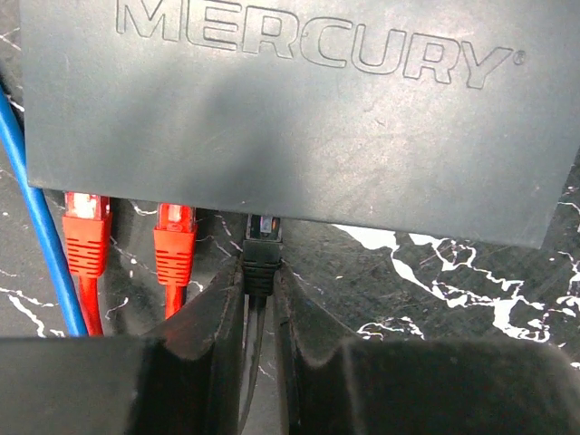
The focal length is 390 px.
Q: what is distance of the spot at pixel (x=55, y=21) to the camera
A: 9.4 cm
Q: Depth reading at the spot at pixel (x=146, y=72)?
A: 10.0 cm
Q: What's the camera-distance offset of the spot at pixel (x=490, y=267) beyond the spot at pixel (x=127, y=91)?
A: 5.8 cm
